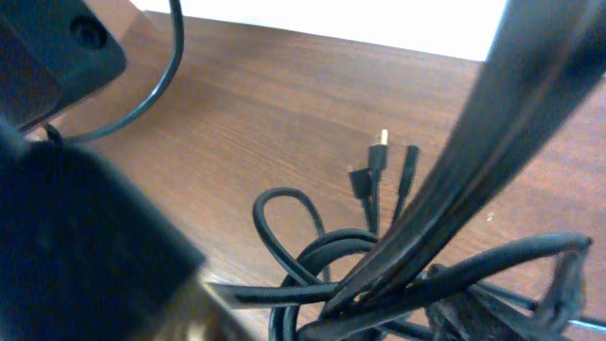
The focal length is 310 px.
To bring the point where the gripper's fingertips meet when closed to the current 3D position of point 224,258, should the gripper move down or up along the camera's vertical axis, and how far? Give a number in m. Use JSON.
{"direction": "down", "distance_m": 0.091}

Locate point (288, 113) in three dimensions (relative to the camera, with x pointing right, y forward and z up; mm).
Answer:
(-20, 495, 90)

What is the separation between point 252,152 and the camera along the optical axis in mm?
491

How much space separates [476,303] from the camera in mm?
68

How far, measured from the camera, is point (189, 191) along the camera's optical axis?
508 millimetres

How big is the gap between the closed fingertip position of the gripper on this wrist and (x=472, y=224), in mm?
308

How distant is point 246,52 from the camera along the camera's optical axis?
593mm

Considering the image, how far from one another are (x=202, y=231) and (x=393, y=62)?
1.259ft

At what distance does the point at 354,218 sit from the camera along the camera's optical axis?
0.389 m

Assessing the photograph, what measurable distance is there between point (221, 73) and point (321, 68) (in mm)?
211

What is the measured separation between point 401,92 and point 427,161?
0.369 ft

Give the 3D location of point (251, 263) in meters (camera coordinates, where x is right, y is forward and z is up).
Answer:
(-0.067, 0.417, -0.128)

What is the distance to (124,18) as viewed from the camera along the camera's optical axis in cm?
79.9

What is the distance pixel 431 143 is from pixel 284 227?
221mm

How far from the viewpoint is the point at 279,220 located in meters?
0.426

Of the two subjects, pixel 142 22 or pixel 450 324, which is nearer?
pixel 450 324

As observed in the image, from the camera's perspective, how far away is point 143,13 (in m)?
0.815

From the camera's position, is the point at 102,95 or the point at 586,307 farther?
the point at 102,95

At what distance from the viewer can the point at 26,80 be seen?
0.230ft

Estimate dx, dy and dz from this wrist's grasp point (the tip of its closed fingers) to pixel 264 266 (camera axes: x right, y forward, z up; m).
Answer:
(-0.047, 0.314, -0.094)

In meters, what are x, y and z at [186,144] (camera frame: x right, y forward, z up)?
(-0.207, 0.556, 0.045)

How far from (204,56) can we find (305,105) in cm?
28.9

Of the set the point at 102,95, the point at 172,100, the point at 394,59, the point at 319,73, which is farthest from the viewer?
the point at 102,95

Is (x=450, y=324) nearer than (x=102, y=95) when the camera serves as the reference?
Yes

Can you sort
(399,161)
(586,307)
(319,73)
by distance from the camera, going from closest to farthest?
1. (586,307)
2. (399,161)
3. (319,73)

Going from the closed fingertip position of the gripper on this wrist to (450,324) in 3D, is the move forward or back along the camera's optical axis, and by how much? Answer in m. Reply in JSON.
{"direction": "back", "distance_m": 0.019}

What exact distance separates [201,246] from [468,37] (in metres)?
0.465
